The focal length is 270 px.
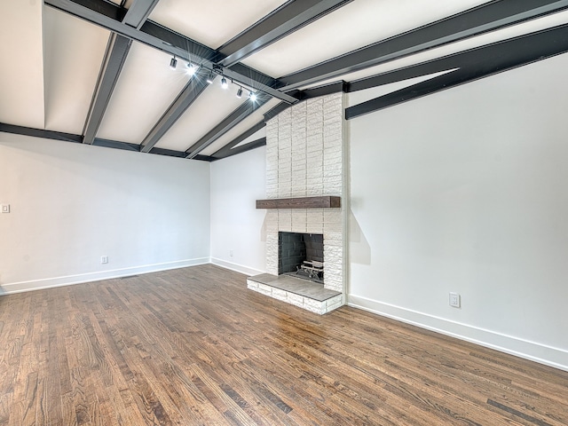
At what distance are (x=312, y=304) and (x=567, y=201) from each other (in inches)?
99.8

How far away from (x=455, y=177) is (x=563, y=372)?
1760 mm

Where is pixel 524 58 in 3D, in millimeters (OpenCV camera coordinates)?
(2048, -1316, 2268)

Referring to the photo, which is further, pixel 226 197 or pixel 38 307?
pixel 226 197

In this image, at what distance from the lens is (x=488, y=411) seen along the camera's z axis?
167 centimetres

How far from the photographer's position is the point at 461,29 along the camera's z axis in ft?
7.02

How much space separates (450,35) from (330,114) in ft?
5.14

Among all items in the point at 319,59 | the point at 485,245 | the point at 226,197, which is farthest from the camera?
the point at 226,197

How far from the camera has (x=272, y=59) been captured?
9.81 ft

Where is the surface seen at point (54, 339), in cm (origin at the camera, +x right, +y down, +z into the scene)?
(-226, 124, 262)

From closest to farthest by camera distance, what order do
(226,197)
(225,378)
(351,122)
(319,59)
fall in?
(225,378) < (319,59) < (351,122) < (226,197)

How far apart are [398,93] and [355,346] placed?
2.72m

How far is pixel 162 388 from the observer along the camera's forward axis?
1.90m

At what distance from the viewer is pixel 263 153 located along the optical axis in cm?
492

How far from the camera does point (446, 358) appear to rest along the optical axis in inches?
89.8

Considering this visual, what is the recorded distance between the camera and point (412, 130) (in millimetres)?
2947

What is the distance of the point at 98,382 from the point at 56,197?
3807mm

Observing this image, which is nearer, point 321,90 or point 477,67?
point 477,67

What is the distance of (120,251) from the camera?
16.8ft

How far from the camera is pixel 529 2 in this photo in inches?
75.4

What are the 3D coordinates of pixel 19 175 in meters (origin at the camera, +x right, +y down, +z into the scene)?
(-4.15, -0.59, 4.18)

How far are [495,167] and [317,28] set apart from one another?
80.8 inches

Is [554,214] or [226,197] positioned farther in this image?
[226,197]
